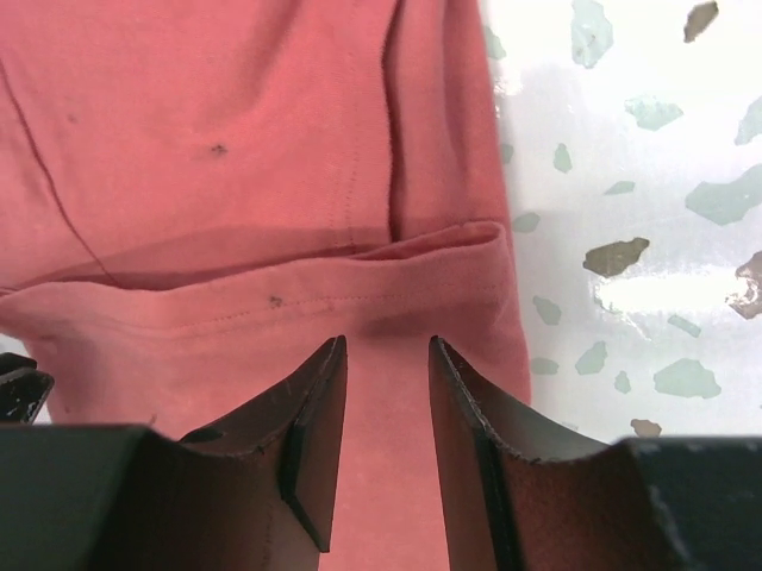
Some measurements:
lateral offset of the salmon-red t-shirt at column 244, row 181 from the gripper fingers in centimeters? left: 5.0 cm
In the direction the gripper is pointing, how far off is the salmon-red t-shirt in centimeters? approx. 5.3 cm
